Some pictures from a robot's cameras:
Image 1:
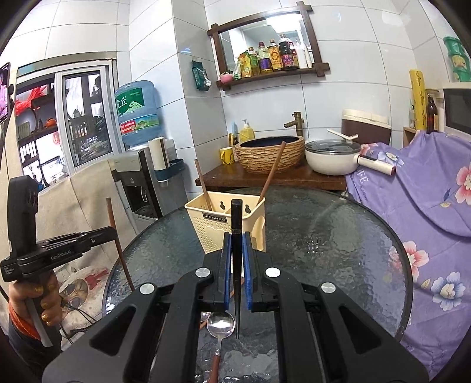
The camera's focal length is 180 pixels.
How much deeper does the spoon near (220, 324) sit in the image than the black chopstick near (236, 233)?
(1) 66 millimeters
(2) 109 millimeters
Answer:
(2) 109 millimeters
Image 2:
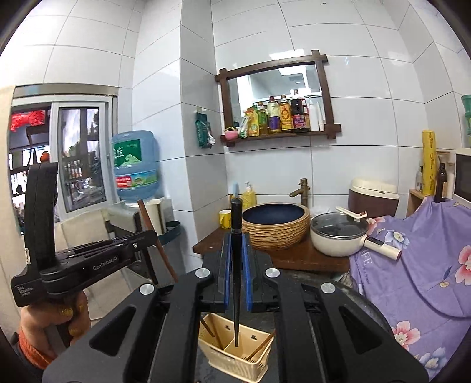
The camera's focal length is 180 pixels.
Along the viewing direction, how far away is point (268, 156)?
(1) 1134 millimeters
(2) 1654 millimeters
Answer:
(1) 1134 millimeters
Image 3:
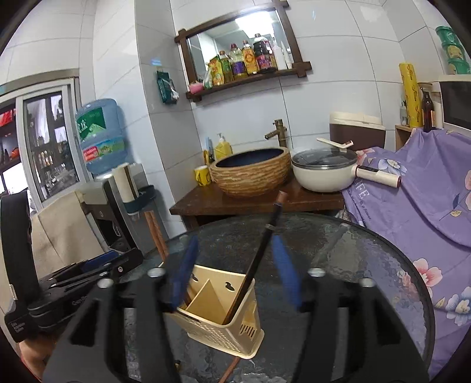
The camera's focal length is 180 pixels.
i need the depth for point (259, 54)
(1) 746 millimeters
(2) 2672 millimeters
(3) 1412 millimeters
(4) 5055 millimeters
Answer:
(1) 746 millimeters
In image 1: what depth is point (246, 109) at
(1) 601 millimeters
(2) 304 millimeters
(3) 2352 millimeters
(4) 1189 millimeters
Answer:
(4) 1189 millimeters
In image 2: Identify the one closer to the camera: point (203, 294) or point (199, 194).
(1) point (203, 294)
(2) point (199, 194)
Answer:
(1) point (203, 294)
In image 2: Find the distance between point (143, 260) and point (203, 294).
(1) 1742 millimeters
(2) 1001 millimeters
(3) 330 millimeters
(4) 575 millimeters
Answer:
(2) 1001 millimeters
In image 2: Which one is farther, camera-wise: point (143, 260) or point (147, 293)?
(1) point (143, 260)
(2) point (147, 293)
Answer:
(1) point (143, 260)
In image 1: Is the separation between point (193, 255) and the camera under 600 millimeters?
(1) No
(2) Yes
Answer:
(2) Yes
